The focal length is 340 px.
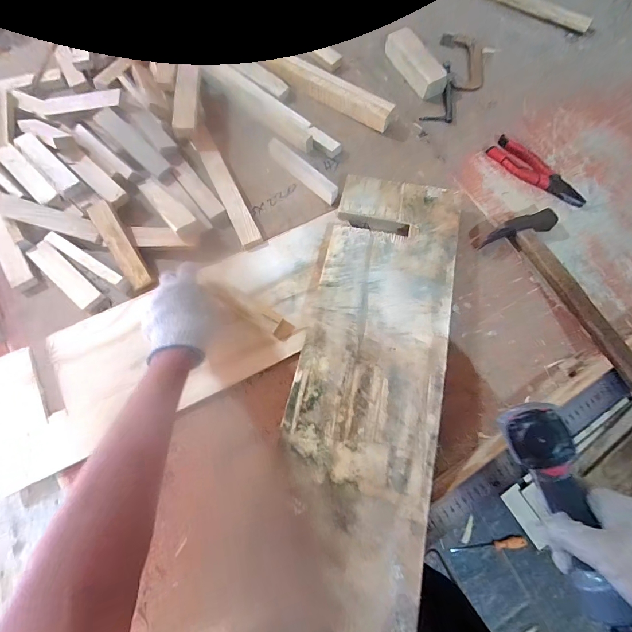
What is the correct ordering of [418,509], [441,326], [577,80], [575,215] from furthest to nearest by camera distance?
[577,80], [575,215], [441,326], [418,509]

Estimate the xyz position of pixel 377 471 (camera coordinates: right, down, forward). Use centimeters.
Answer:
(7.8, 19.7, 43.0)

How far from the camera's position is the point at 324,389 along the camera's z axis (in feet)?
1.545

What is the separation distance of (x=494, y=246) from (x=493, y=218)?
0.066 metres

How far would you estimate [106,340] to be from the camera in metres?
0.525

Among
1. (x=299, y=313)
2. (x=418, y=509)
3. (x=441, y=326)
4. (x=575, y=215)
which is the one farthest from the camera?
(x=575, y=215)

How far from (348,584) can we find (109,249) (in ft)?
1.930

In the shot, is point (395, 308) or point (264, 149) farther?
point (264, 149)

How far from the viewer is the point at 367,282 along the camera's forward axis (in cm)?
52.8

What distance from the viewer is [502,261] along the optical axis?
58.5cm

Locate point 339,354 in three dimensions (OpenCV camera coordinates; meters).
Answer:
(0.033, 0.055, 0.486)

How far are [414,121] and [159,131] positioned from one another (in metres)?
0.491

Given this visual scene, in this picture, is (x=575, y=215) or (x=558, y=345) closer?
(x=558, y=345)

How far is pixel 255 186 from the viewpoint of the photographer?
639mm

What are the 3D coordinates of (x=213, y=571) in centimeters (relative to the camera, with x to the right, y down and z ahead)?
(-13.6, 34.0, 45.2)

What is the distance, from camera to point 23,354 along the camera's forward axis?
52.3cm

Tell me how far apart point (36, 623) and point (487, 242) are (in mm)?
671

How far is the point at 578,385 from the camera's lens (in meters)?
0.490

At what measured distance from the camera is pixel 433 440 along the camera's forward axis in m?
0.436

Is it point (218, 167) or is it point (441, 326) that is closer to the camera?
point (441, 326)

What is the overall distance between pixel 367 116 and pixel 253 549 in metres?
0.736

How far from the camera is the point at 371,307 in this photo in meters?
0.511

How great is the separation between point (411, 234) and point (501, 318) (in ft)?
0.659
